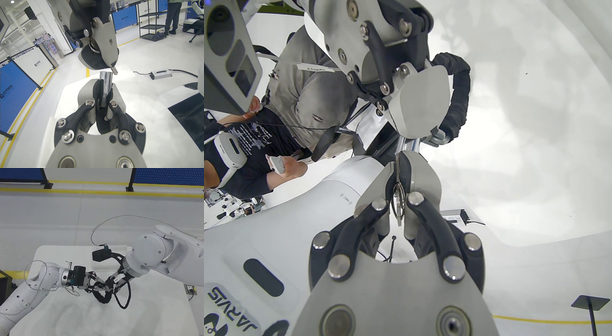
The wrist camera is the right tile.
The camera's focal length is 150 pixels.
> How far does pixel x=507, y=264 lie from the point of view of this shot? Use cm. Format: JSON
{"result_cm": 148.3}
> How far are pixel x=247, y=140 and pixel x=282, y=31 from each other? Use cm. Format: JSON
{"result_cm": 137.7}
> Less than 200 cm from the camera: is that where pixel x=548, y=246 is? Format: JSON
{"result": true}
